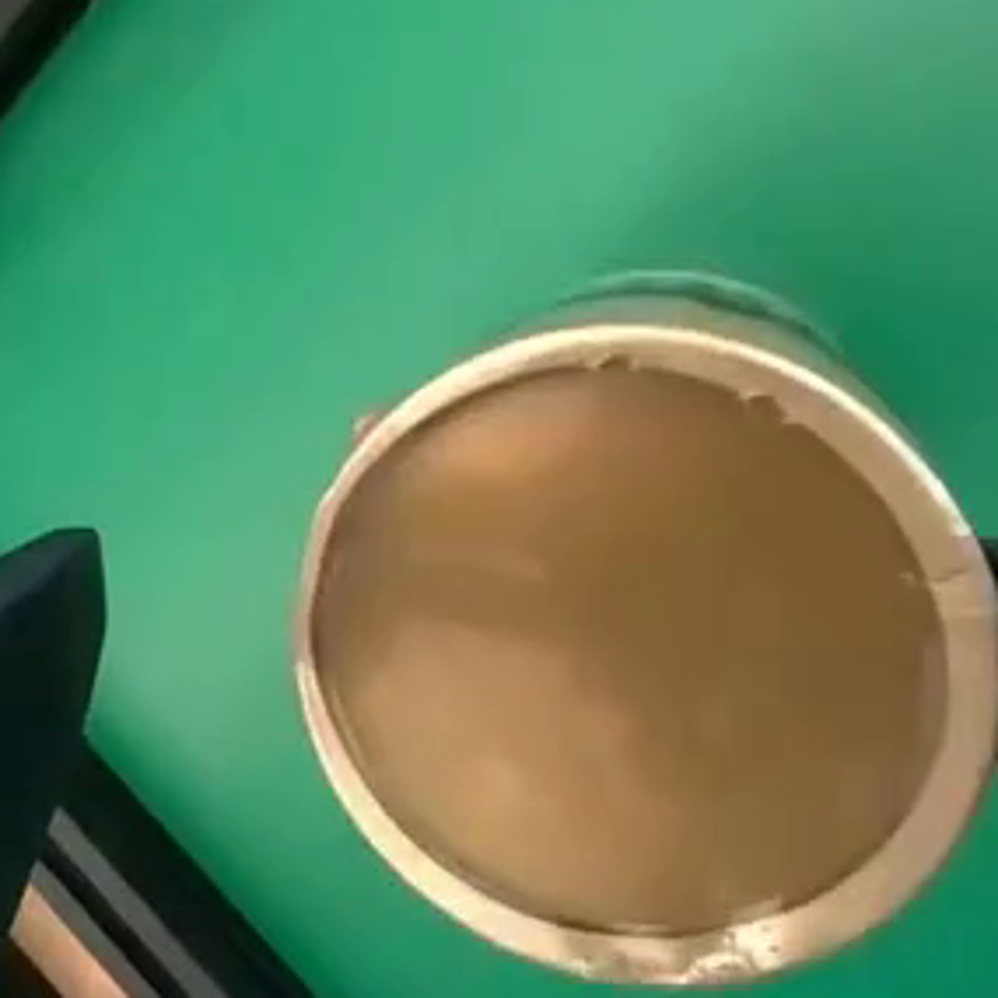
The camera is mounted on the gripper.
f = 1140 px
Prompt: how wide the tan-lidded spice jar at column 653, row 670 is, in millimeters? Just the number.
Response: 56

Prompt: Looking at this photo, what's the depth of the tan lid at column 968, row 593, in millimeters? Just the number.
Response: 86

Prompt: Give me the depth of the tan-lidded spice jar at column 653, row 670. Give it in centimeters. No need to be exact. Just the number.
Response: 9

